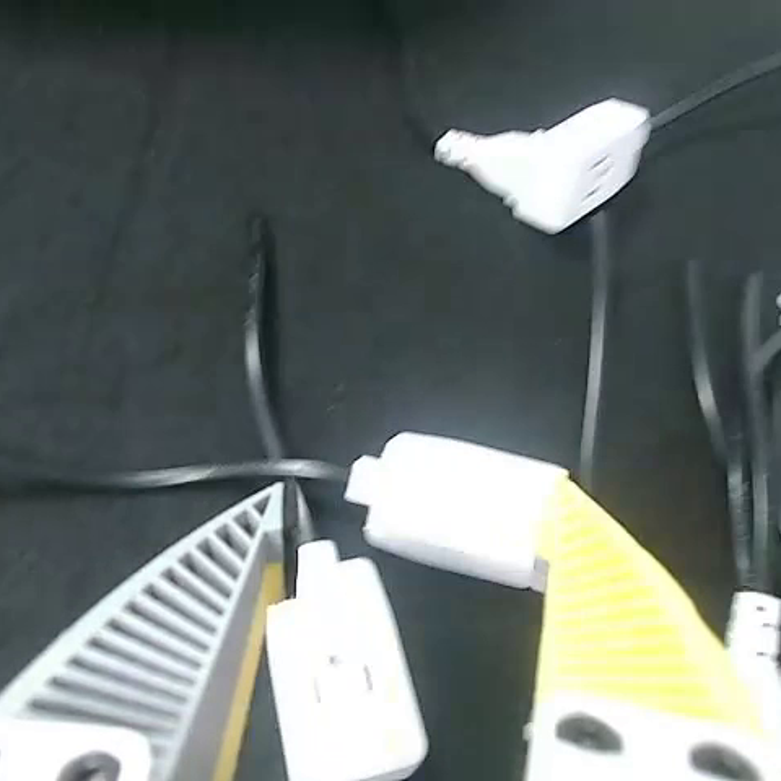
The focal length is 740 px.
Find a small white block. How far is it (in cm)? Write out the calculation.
Location: (339, 667)
Edges: (271, 674), (404, 652)
Span in the image = sqrt((404 - 271)^2 + (674 - 652)^2) = 135 px
Actual span: about 3.2 cm
Depth = focal length * actual span / span in the image = 740 * 3.2 / 135 = 17.5 cm
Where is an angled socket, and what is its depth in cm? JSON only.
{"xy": [560, 165], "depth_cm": 25.5}
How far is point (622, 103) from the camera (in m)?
0.31
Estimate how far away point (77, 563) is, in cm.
20.0
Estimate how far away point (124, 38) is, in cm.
30.8
